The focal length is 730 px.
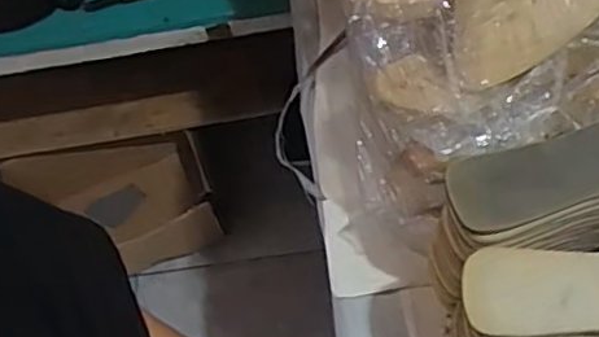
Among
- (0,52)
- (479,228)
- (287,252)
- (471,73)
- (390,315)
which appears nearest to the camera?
(479,228)

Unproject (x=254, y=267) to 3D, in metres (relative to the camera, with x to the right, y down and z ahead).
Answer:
(-0.091, 0.208, 1.547)

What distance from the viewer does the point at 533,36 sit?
51.2 centimetres

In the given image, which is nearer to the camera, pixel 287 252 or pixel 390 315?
pixel 390 315

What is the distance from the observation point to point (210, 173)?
1554 mm

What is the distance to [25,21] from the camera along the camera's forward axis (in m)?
1.102

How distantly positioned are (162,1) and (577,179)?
2.452ft

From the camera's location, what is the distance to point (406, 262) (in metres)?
0.643

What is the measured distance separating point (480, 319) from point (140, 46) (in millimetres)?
781

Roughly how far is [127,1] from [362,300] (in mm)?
636

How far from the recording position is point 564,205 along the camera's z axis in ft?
1.597

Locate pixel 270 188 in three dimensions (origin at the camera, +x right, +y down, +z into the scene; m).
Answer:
(-0.058, 0.043, 1.543)

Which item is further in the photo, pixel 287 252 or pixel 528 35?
pixel 287 252

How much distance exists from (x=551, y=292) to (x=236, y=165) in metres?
1.138

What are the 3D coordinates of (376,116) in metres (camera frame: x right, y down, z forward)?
(0.069, -0.046, 0.646)

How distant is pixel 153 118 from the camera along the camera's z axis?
151.3cm

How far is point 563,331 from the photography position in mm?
444

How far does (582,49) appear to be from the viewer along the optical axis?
51.9 centimetres

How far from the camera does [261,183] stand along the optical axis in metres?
1.543

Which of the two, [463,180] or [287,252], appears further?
[287,252]

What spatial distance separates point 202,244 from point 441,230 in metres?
1.019

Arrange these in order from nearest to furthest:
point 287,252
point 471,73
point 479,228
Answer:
point 479,228, point 471,73, point 287,252

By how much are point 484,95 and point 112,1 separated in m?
0.706
